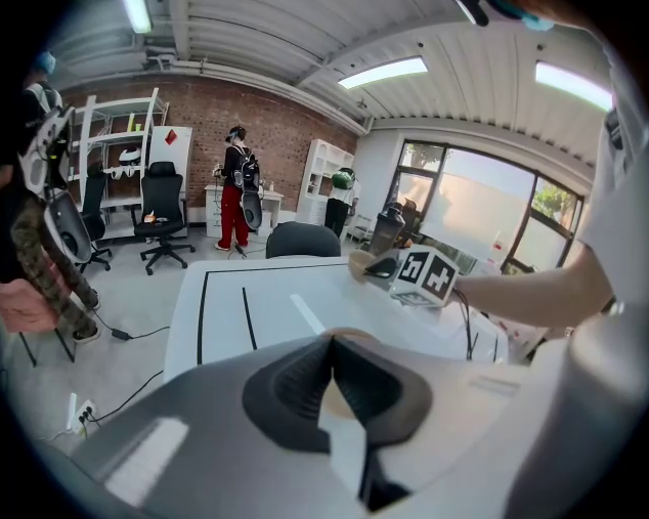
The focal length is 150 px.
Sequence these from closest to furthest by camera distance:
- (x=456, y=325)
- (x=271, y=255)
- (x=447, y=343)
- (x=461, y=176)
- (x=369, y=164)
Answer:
(x=447, y=343) → (x=456, y=325) → (x=271, y=255) → (x=461, y=176) → (x=369, y=164)

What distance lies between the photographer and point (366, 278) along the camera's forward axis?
1.159 ft

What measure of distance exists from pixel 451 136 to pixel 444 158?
0.459m

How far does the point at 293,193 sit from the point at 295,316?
3.266m

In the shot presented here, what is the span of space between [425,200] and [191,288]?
137.87 inches

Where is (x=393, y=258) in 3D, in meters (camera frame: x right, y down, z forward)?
(0.143, -0.002, 0.304)

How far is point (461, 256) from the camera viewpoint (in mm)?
2223

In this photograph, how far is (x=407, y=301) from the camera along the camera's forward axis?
0.784ft

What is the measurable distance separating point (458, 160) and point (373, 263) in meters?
3.388

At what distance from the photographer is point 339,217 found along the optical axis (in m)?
2.504

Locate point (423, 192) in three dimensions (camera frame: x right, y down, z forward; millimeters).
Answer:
(1979, -1345, 2637)

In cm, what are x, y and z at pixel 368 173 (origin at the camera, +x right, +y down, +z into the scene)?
(98.8, -197.8, 319.1)

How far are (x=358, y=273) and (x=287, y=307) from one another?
0.191 m

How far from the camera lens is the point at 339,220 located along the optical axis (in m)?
2.536

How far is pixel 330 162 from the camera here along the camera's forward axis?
115.27 inches

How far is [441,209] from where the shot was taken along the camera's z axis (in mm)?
2396

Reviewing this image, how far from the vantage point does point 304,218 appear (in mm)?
3029

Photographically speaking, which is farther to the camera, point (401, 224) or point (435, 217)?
point (435, 217)

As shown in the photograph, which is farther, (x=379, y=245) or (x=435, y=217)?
(x=435, y=217)

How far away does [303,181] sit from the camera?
2.997 meters

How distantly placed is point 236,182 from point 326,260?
1.655 meters

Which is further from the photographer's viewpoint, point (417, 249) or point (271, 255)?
point (271, 255)

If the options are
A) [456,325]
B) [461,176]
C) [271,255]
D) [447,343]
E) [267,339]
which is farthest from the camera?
[461,176]
